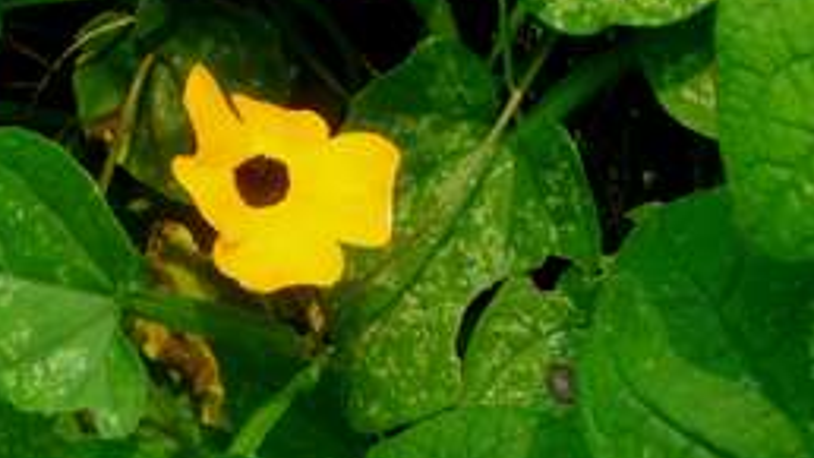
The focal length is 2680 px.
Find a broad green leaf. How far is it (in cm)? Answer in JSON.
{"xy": [793, 412], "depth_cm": 45.8}
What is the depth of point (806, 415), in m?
0.458
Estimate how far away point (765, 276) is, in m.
0.457
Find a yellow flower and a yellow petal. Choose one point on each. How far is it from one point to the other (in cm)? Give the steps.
Yellow flower: pixel (282, 187), depth ≈ 50.4 cm
Yellow petal: pixel (279, 260), depth ≈ 49.3 cm
Offset in the image plane ≈ 1.4 cm
Depth offset = 50.4 - 49.3 = 1.1 cm
Straight-line distance = √(offset in the image plane² + depth offset²) = √(1.4² + 1.1²) = 1.8 cm
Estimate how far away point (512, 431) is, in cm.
48.4
